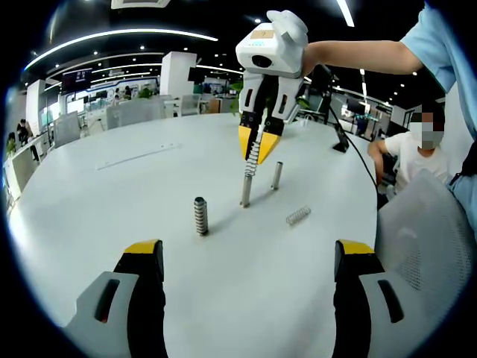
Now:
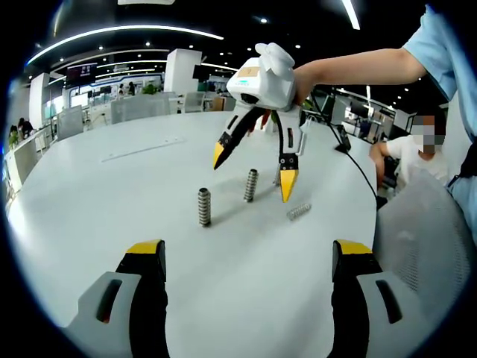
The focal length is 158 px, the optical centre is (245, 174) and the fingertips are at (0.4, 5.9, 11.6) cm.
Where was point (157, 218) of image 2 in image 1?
[155, 228]
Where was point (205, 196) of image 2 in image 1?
[201, 206]
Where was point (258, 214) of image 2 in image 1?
[256, 220]
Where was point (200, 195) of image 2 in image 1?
[195, 204]
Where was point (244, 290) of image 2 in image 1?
[244, 298]
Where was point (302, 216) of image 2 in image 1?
[302, 220]
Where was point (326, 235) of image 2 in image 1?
[326, 238]
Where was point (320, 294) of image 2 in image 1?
[322, 297]
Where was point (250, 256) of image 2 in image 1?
[249, 264]
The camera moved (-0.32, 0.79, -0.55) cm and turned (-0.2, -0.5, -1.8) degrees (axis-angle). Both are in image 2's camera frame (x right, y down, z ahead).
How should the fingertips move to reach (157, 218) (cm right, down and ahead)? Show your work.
Match in image 1: (155, 228)
Lens distortion: too large to triangulate
Depth by eye ≈ 20.1 cm
Right of the camera ≈ -13.1 cm
Down from the camera ≈ 6.5 cm
Offset = (right, down, depth) − fingertips = (-13.1, 6.5, 20.1) − (0.4, 5.9, 11.6) = (-13.5, 0.6, 8.5) cm
Between the fingers? no
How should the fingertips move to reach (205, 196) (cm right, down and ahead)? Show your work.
Match in image 1: (201, 206)
Lens distortion: small
Without the rotation = (201, 206) rotated by (0.2, 0.5, 1.8) degrees = (202, 204)
Shift in y = 204 − 196 = 8 px, too small to triangulate
Depth by eye ≈ 18.5 cm
Right of the camera ≈ -4.9 cm
Down from the camera ≈ 2.6 cm
Offset = (right, down, depth) − fingertips = (-4.9, 2.6, 18.5) − (0.4, 5.9, 11.6) = (-5.3, -3.3, 6.9) cm
Between the fingers? no
